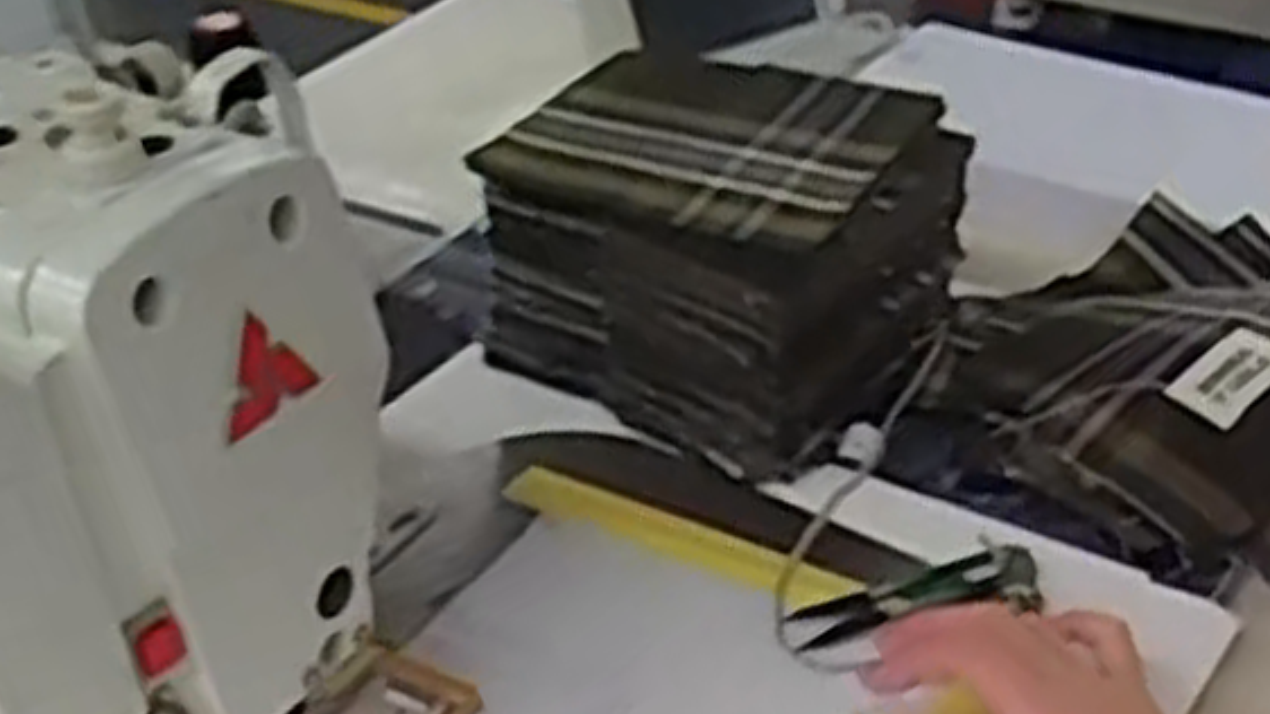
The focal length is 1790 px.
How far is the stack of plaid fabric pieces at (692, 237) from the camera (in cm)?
84.2
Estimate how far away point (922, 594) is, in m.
0.719
